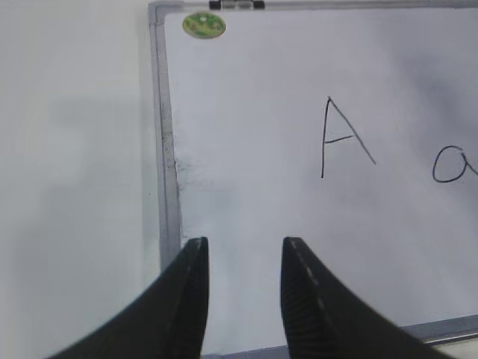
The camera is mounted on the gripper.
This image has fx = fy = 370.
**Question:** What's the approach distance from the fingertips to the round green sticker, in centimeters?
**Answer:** 41 cm

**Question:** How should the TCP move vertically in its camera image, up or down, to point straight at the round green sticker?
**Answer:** up

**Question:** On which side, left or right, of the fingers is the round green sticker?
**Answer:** left

